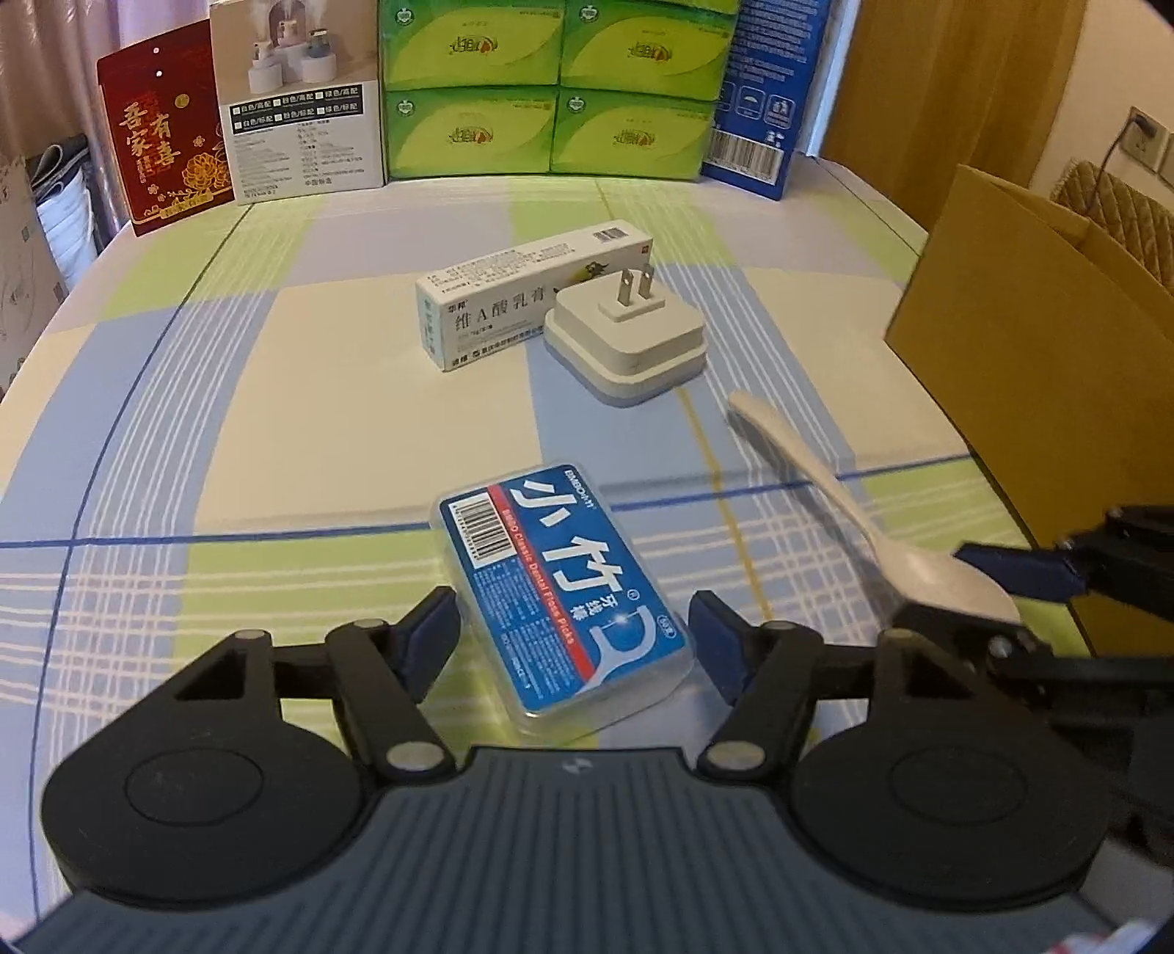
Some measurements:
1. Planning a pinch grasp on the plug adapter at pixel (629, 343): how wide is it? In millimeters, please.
My estimate is 66 mm.
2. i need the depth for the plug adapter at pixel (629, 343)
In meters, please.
Around 0.226 m.
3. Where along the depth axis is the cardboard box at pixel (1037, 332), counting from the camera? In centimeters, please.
The cardboard box at pixel (1037, 332) sits about 18.9 cm away.
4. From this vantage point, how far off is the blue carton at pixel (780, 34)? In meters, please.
Its depth is about 0.315 m.
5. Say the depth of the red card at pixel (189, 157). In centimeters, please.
Roughly 29.9 cm from the viewpoint.
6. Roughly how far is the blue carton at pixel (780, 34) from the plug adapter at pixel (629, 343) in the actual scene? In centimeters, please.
About 33.9 cm apart.
